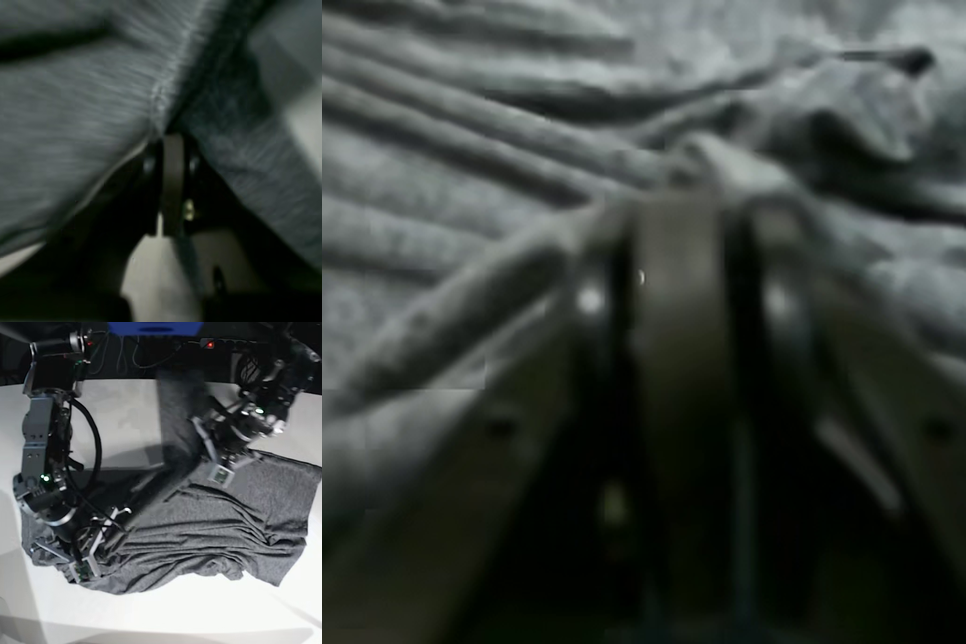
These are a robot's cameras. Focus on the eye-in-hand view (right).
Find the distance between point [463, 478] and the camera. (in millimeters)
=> 80mm.
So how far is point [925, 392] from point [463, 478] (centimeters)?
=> 3.8cm.
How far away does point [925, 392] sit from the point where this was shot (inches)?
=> 3.3in.
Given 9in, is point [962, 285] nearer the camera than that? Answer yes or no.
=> No.
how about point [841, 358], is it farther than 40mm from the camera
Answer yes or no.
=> Yes.
